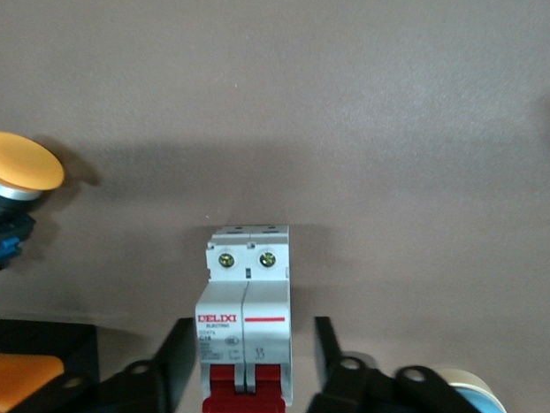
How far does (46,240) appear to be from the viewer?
19.6 centimetres

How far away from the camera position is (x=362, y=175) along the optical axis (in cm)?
18.0

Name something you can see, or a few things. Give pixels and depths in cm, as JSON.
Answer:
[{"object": "circuit breaker", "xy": [246, 317], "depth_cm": 12.9}]

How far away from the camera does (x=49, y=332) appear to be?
196mm

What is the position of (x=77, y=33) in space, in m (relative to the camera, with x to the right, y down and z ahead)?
(-0.100, -0.088, 0.173)

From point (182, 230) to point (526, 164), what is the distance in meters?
0.186

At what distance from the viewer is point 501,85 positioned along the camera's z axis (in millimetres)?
168

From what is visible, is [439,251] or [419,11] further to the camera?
[439,251]

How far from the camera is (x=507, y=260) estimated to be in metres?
0.185

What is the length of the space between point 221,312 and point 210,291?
1.4 centimetres

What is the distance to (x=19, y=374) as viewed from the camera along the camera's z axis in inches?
6.27

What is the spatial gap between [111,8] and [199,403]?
22.9 centimetres

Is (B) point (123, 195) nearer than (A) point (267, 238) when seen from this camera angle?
No

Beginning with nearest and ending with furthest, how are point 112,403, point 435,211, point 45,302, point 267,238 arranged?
point 112,403, point 267,238, point 435,211, point 45,302

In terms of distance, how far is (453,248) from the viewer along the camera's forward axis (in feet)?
0.608

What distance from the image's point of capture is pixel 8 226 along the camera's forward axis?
0.580ft

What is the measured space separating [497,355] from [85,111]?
268mm

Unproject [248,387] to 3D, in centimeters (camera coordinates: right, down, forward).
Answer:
(-1.0, 7.0, 13.1)
